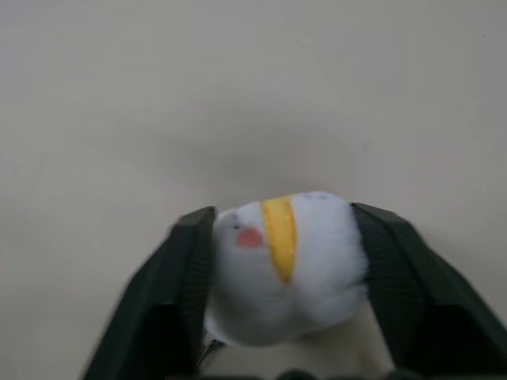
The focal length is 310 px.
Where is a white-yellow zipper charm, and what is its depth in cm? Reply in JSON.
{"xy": [285, 265], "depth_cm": 8.2}
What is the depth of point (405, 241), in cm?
7.1
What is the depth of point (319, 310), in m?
0.082
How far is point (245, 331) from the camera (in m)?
0.083
